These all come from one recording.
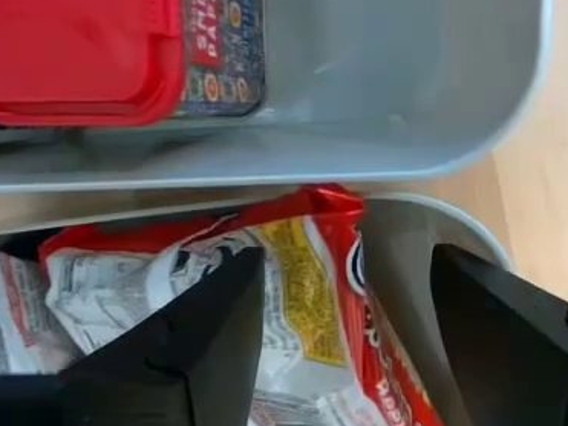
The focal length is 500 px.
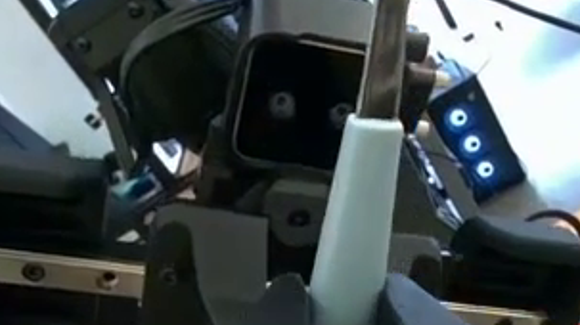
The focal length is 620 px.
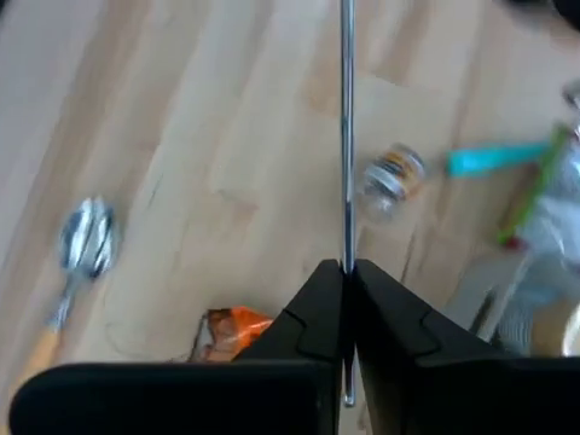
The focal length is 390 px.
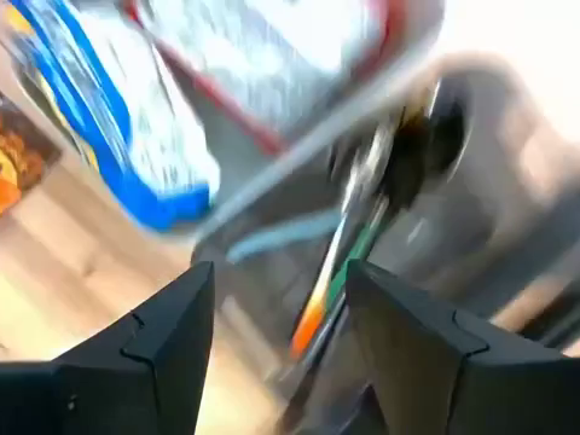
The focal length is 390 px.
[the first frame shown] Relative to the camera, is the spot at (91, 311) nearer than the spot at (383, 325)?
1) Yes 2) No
2)
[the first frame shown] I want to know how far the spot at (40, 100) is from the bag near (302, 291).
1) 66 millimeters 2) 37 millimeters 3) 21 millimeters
1)
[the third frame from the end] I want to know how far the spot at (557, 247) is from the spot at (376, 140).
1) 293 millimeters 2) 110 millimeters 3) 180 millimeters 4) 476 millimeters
2)
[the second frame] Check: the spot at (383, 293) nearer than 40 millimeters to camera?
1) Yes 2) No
2)
